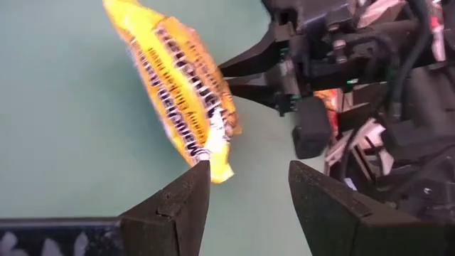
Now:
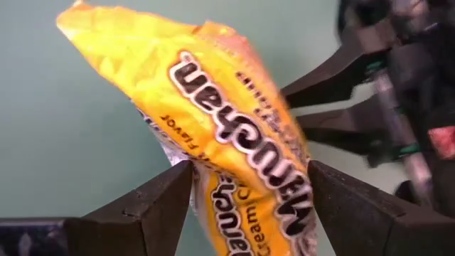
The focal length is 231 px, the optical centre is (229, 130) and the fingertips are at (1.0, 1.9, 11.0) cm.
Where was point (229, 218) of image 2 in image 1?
[182, 125]
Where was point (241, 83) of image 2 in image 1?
[188, 46]
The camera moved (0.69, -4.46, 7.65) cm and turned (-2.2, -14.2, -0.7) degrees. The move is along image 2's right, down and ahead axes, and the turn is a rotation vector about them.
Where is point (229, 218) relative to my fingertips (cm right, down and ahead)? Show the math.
Same point in image 1: (182, 125)
Lens distortion: small
Corrected for the turn = (182, 125) rotated by (2.2, 14.2, 0.7) degrees = (240, 116)
Disparity in y = 116 - 218 = -102 px
Pixels from centre = 116 - 130 = -14 px
Depth = (focal length * move down - pixels from centre * move ahead) / disparity = (231 * (-4.46) - (-14) * 7.65) / (-102) = (-1030.26 - (-107.1)) / (-102) = -923.16 / (-102) = 9.1 cm
Right of the camera = (x - centre x) * depth / focal length = (229 - 229) * 9.1 / 231 = 0.0 cm
Down from the camera = (y - centre y) * depth / focal length = (218 - 130) * 9.1 / 231 = 3.5 cm
Offset = (right, down, depth) - fingertips = (0.0, 3.5, 9.1) - (1.0, 1.9, 11.0) = (-1.0, 1.6, -1.9) cm
Between the fingers? yes
